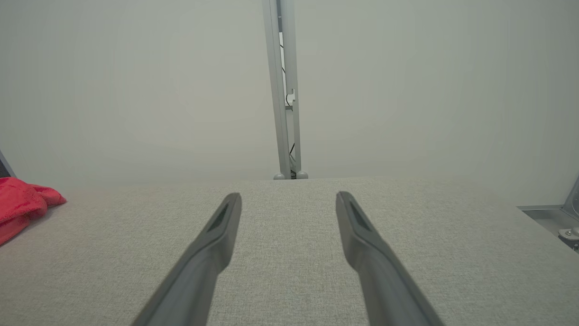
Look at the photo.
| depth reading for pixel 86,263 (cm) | 26.2 |
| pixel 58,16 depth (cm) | 59.0 |
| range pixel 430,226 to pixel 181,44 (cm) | 68.5 |
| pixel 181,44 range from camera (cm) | 61.7 |
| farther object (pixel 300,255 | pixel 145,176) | pixel 145,176 |
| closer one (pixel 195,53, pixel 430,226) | pixel 430,226 |
